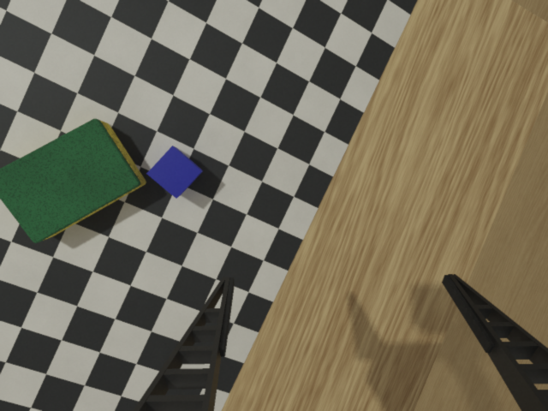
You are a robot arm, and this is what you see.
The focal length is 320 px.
Give me the range from the camera to the cube at (175,171). In cm, please.

25.2 centimeters

Tell me how far into the scene the sponge at (68,180) sits, measured from the camera. In cm, please.

24.2 centimeters

what is distance of the spot at (70,324) to the camera
In cm, please.

28.0 centimeters

